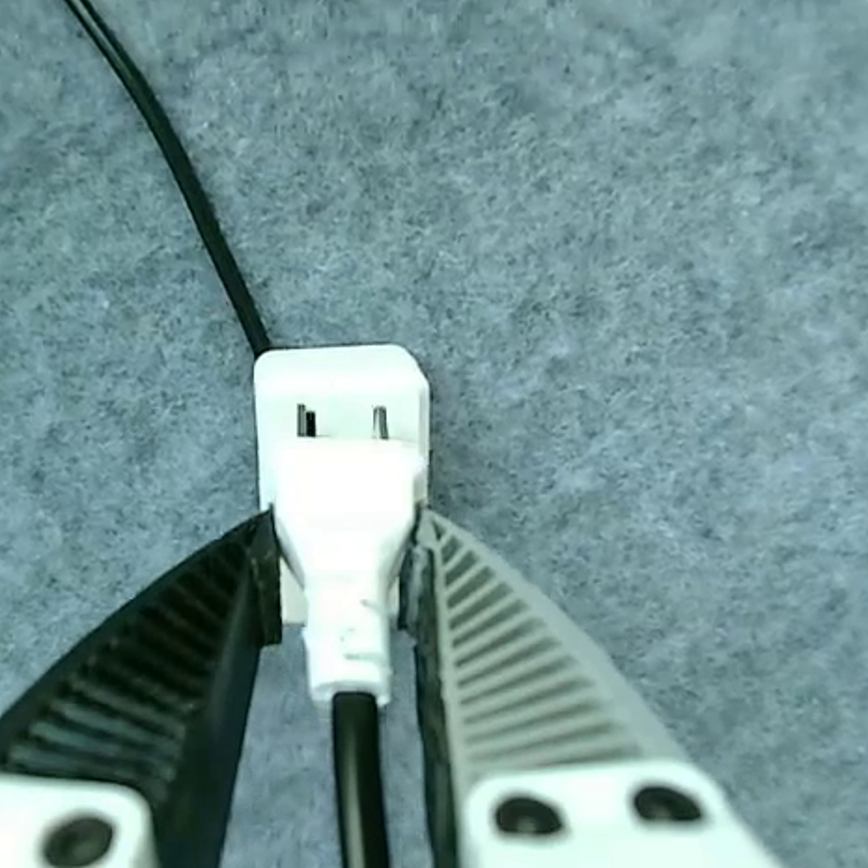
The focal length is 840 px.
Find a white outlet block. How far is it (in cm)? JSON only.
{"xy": [338, 383], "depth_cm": 14.5}
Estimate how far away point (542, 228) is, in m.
0.155
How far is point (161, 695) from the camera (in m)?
0.092
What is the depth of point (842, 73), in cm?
14.4
